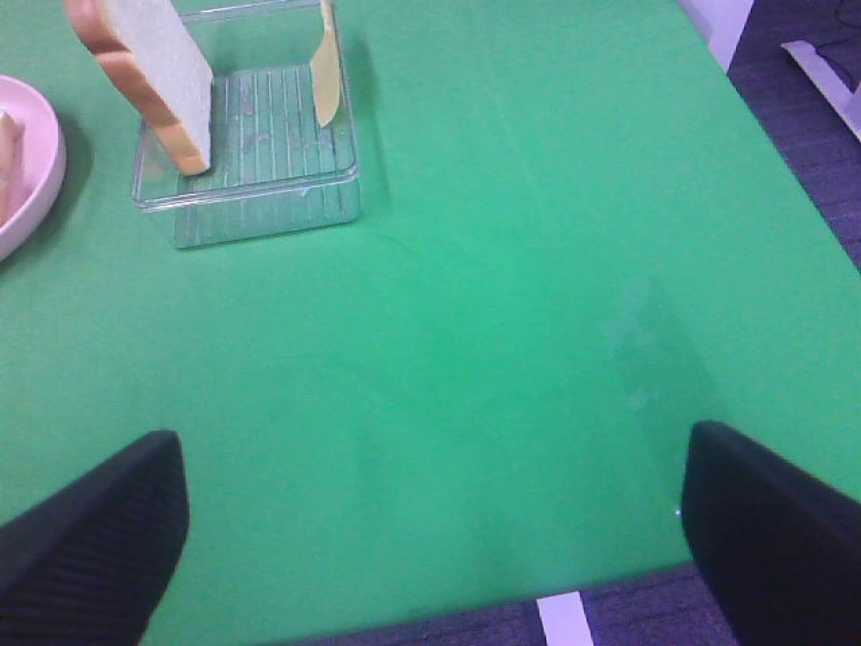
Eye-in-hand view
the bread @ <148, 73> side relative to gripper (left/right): Left.
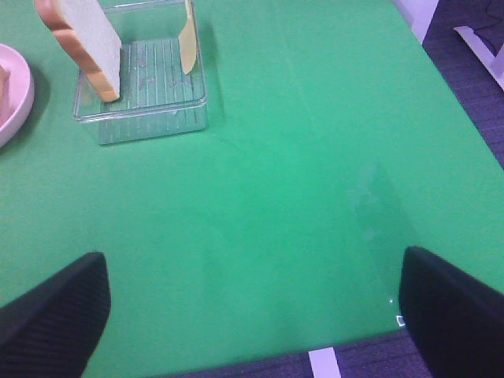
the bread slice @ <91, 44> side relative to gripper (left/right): Left.
